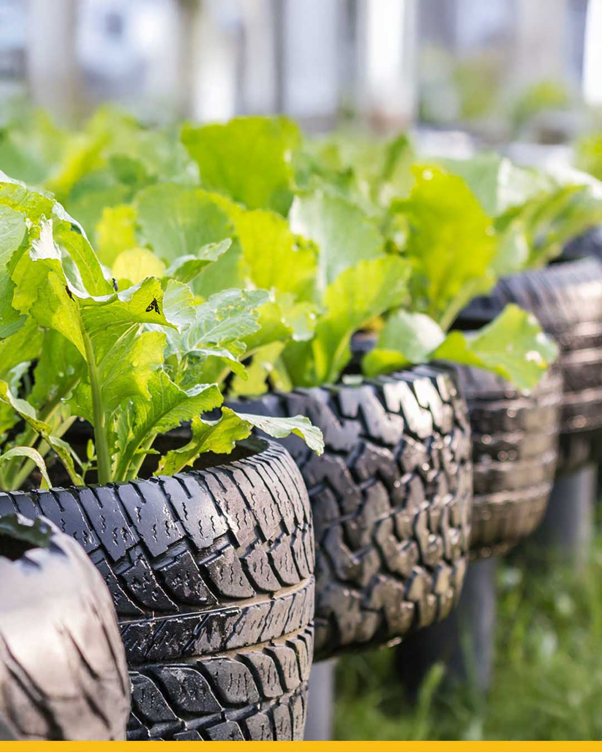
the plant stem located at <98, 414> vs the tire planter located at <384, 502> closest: the plant stem
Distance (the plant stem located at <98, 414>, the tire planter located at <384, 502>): 39.4 centimeters
